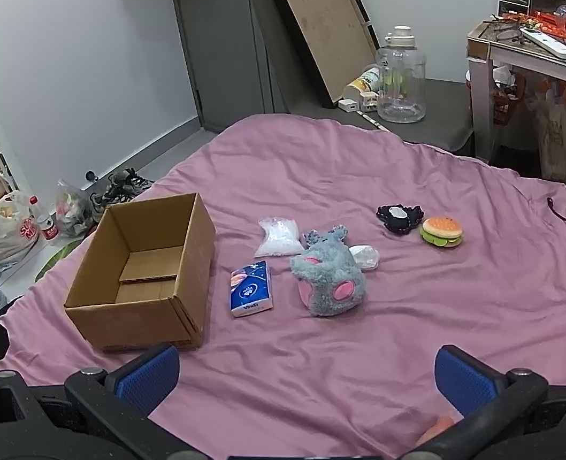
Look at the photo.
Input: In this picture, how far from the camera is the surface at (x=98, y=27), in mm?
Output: Approximately 1348 mm.
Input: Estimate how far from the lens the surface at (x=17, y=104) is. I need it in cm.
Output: Roughly 120.6 cm from the viewpoint.
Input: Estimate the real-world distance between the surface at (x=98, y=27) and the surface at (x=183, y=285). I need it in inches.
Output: Around 56.2 in.
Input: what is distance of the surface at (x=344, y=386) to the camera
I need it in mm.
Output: That's 385 mm.
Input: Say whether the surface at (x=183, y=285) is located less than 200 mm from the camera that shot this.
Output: No
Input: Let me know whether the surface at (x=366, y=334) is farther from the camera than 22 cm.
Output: Yes
